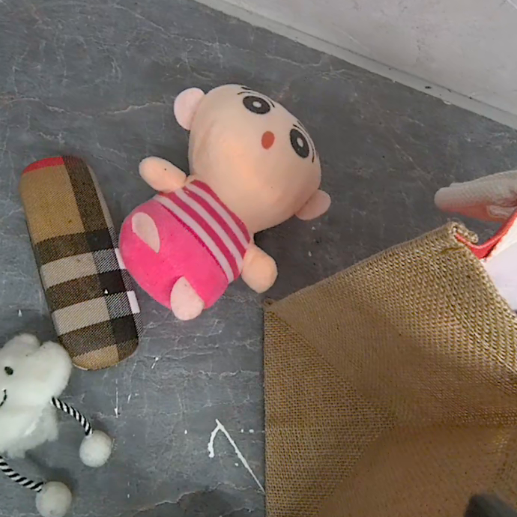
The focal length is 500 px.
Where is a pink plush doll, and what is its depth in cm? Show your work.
Pixel: (225, 192)
Opposite edges: (148, 295), (285, 107)
Apparent size = √((285 - 148)² + (295 - 107)²) = 233 px
Actual size ≈ 17.1 cm
Depth = focal length × actual size / apparent size = 500 × 17.1 / 233 = 36.7 cm
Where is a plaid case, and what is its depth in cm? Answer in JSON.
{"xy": [80, 264], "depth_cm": 36.8}
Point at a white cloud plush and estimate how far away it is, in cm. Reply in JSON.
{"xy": [0, 406], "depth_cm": 32.1}
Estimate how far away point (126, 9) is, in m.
0.509
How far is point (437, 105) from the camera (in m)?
0.543
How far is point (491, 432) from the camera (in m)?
0.232
